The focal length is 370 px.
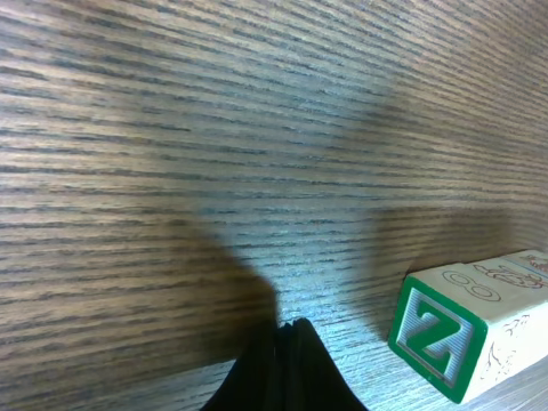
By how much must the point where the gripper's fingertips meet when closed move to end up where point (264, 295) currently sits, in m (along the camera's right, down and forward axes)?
(-0.006, -0.011, -0.001)

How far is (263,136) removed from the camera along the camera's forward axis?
7.9cm

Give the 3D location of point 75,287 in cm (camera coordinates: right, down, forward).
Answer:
(-3.7, 1.5, 7.0)

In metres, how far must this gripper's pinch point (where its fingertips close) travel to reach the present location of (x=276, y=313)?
0.007

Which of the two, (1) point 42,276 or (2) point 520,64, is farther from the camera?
(2) point 520,64

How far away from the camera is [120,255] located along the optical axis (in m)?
0.072

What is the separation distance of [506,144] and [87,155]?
133mm

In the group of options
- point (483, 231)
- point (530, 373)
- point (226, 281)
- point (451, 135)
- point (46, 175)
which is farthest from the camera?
point (530, 373)

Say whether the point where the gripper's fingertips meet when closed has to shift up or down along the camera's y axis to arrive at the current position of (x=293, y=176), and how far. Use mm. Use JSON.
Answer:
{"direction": "up", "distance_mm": 41}

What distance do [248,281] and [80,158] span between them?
0.046 meters

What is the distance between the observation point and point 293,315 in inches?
4.02

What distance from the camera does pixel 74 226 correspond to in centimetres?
6.7

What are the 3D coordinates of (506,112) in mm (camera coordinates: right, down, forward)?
(80, -32, 123)

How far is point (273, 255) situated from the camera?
91 millimetres

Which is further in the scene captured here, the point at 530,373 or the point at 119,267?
the point at 530,373

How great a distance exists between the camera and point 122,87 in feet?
0.207

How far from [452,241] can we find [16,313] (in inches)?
5.05

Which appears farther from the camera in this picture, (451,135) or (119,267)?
(451,135)

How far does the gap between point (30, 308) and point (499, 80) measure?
0.454 feet

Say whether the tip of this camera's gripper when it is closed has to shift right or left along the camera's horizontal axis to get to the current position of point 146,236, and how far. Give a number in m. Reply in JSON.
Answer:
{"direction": "left", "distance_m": 0.028}

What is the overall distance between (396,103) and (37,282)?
3.51 inches

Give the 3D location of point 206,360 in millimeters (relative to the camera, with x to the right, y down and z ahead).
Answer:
(-17, 38, 91)

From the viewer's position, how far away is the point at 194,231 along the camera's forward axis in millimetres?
79

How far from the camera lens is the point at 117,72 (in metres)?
0.062

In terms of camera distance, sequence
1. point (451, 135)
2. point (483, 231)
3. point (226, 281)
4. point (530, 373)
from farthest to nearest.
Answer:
1. point (530, 373)
2. point (483, 231)
3. point (451, 135)
4. point (226, 281)

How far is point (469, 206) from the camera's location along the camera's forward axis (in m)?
0.130

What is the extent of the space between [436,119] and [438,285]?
51 mm
